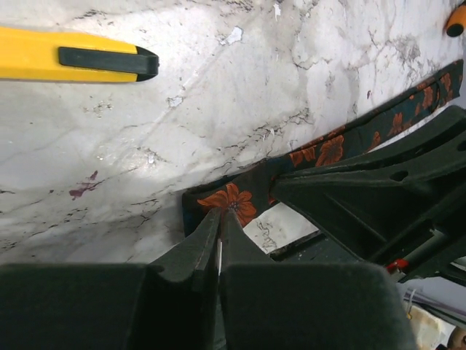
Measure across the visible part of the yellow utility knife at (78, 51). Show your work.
True span: about 1.7 cm
Endpoints: (77, 81), (80, 33)
Span in the image = sqrt((80 - 77)^2 + (81 - 33)^2) = 48 px
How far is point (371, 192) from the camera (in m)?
0.170
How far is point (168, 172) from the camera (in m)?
0.150
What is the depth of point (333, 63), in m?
0.239
